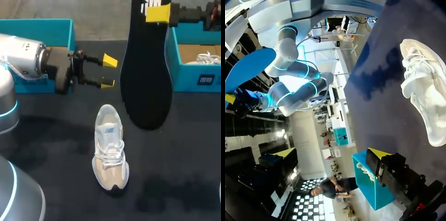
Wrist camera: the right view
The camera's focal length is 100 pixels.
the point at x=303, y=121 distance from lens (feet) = 22.4
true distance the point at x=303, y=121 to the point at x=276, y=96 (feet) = 22.3
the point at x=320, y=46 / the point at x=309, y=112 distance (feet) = 16.1
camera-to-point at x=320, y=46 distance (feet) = 9.3
